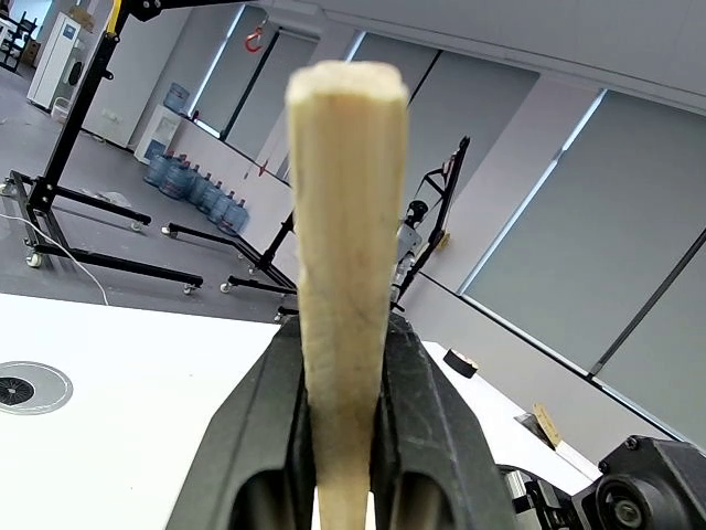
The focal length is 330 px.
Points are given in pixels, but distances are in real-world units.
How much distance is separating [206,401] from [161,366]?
64mm

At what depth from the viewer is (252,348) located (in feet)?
1.662

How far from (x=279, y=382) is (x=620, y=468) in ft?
0.693

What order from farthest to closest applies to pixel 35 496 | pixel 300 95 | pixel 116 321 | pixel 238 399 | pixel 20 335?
pixel 116 321, pixel 20 335, pixel 35 496, pixel 238 399, pixel 300 95

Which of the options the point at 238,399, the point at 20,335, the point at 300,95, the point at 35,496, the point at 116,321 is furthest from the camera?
the point at 116,321

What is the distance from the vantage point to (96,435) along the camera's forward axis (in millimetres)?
258

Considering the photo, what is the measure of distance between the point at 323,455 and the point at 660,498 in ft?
0.574

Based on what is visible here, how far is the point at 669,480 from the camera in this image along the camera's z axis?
0.152m

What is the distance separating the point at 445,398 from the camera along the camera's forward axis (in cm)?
6.3

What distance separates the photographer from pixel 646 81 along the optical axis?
206.1cm

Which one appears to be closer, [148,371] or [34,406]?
[34,406]

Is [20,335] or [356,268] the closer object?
[356,268]

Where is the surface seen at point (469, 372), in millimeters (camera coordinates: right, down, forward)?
(395, 282, 1134)

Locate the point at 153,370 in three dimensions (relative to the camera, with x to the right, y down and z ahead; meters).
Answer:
(-0.209, 0.085, 0.354)

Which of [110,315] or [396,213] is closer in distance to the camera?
[396,213]

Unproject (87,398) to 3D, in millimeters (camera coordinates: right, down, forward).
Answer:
(-223, 91, 282)

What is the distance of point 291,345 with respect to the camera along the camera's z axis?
0.073 metres

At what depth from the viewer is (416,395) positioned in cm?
6.2

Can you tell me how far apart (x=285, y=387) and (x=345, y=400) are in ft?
0.039

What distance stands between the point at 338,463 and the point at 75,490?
251 mm

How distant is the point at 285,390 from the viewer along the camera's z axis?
0.063m

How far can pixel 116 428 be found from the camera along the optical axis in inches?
10.76
